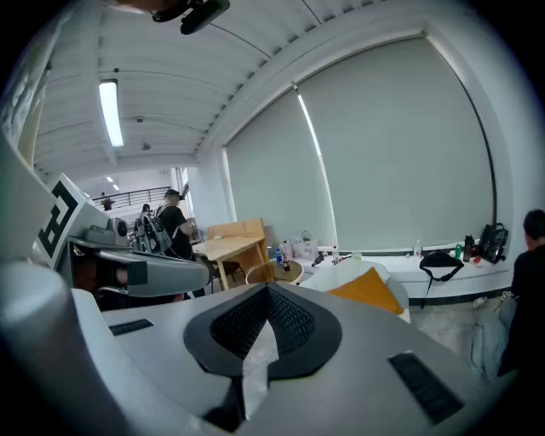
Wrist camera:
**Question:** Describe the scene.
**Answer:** A wide fisheye view shows a bright white room with a ribbed ceiling and large windows along one side. People are at the left and right, and a wooden table, an orange cushion and various items along the window ledge are in the background. Grey and black equipment fills the foreground.

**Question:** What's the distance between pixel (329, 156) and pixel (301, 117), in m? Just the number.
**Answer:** 0.60

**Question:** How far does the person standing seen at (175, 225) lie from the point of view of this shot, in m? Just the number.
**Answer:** 1.19

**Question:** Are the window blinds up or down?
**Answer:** The large window blinds are pulled down.

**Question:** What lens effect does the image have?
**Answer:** Strong fisheye distortion with dark corners.

